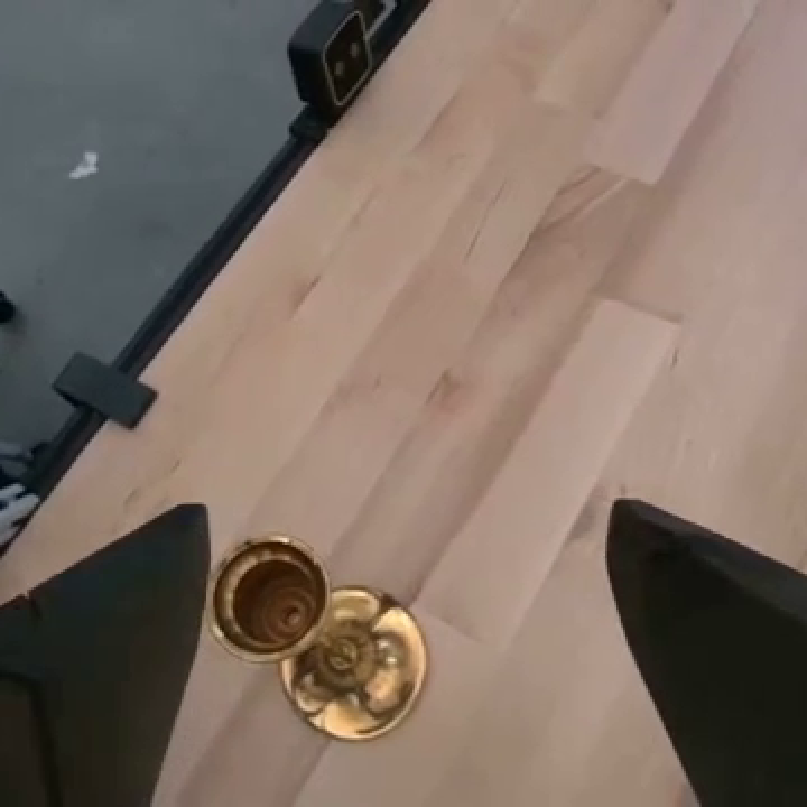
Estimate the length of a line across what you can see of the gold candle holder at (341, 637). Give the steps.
Actual size ≈ 5.3 cm
Opposite edges: (283, 689), (344, 588)
Size in pixels = √((344 - 283)² + (689 - 588)²) = 118 px
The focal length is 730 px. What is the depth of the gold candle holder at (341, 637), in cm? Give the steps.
Distance from the camera = focal length · actual size / size in pixels = 730 · 5.3 / 118 = 32.8 cm
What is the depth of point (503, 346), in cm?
38.3
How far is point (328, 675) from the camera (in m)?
0.32
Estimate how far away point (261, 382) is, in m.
0.40
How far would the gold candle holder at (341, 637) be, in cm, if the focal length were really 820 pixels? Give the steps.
Distance from the camera = focal length · actual size / size in pixels = 820 · 5.3 / 118 = 36.8 cm
